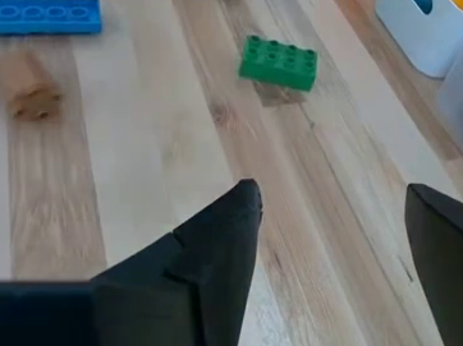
In the left-right direction, the green block is displaced from the claw by twenty-four millimetres left.
To line the gripper up with the long blue brick in its own frame, it must move twenty-six millimetres up.
The forward distance from the fingertips along the gripper's axis to the green block is two hundred forty-eight millimetres.
Taken left-right from the claw, the long blue brick is located two hundred nineteen millimetres left.
Seen from the camera, the long blue brick lies at a depth of three hundred twenty-two millimetres.
